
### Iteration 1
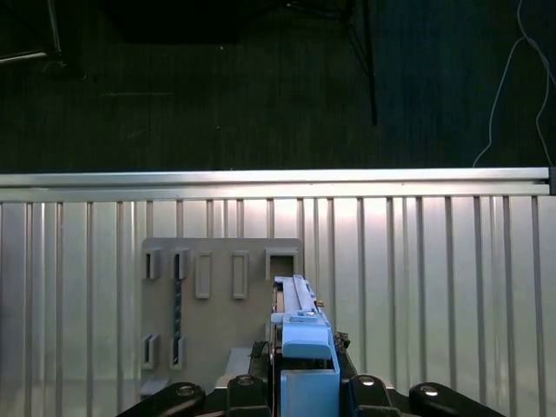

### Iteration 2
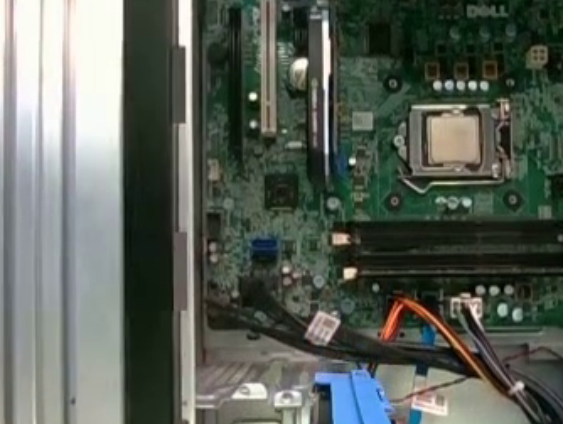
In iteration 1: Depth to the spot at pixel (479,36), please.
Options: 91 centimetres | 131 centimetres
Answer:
131 centimetres
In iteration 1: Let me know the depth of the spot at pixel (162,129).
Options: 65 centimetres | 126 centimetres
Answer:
126 centimetres

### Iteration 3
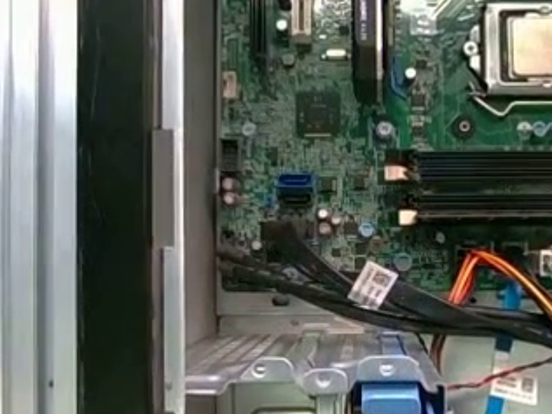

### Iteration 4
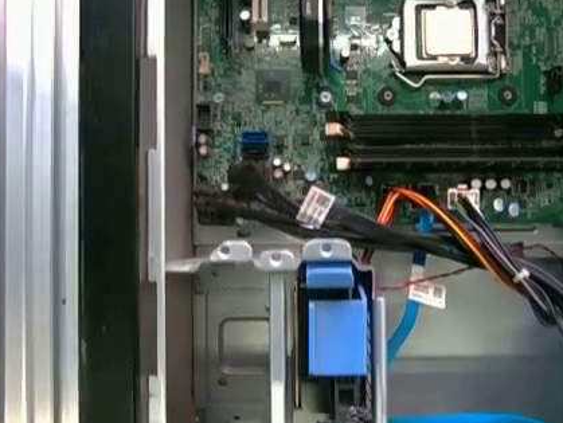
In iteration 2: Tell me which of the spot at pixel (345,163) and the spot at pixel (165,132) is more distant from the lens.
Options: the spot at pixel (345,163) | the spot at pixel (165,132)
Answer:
the spot at pixel (345,163)
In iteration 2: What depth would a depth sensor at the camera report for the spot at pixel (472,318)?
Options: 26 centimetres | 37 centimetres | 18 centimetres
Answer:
37 centimetres
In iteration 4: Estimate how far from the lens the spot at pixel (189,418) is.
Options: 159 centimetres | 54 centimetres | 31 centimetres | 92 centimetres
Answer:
31 centimetres
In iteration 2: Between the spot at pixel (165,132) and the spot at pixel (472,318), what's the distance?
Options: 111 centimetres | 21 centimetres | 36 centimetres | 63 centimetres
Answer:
21 centimetres
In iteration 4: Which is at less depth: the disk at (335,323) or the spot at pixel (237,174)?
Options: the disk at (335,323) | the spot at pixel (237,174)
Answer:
the disk at (335,323)
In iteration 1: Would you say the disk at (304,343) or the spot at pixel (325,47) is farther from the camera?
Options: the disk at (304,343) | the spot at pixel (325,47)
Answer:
the spot at pixel (325,47)
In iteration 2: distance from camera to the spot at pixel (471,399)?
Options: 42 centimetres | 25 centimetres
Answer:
42 centimetres
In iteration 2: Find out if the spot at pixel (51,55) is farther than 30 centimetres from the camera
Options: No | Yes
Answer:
Yes
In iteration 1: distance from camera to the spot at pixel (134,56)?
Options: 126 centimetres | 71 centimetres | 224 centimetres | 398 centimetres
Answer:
126 centimetres
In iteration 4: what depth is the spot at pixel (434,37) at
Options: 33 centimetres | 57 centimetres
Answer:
33 centimetres
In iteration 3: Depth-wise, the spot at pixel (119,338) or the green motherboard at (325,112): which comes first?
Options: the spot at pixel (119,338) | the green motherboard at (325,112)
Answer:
the spot at pixel (119,338)
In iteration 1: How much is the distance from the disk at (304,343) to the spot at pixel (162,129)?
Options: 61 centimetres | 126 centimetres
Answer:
126 centimetres
